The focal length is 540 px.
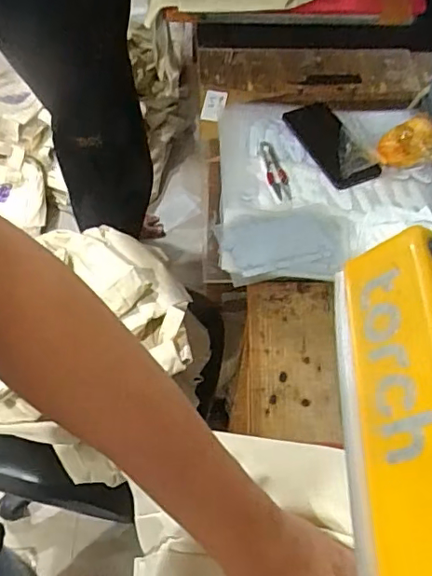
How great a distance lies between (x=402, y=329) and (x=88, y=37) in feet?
3.121

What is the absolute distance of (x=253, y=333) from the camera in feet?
2.069

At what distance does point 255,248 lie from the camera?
2.222 ft

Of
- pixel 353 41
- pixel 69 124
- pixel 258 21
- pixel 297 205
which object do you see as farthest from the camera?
pixel 69 124

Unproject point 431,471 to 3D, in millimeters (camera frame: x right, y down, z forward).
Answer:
(63, 54, 158)

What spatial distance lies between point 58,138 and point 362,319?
1122 millimetres

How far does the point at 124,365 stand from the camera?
292 mm

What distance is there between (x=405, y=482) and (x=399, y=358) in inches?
1.58

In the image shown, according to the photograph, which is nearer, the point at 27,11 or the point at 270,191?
the point at 270,191

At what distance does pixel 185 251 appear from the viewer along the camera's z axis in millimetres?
1639

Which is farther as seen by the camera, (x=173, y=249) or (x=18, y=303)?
(x=173, y=249)

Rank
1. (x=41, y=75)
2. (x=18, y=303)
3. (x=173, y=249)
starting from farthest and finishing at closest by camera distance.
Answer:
1. (x=173, y=249)
2. (x=41, y=75)
3. (x=18, y=303)

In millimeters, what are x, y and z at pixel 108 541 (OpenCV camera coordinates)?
(-246, 579, 1202)

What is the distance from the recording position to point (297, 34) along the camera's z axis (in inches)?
33.29

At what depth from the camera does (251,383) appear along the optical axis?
0.600 m

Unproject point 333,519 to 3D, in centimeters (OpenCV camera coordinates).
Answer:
(8.2, 16.1, 37.2)

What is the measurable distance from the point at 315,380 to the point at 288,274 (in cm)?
13.8

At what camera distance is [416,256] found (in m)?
0.194

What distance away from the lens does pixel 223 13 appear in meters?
0.777

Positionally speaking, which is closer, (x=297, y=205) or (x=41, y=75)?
(x=297, y=205)

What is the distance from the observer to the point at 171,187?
1834 mm

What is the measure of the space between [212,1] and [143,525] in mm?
678

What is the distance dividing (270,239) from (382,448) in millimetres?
527
